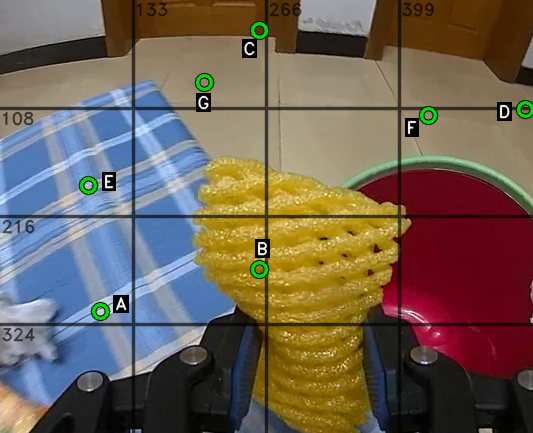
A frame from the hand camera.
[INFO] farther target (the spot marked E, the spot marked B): the spot marked E
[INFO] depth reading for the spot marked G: 141.5 cm
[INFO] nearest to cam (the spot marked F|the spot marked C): the spot marked F
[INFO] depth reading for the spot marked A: 19.6 cm
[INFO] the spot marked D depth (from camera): 144.9 cm
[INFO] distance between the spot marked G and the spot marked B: 147.2 cm
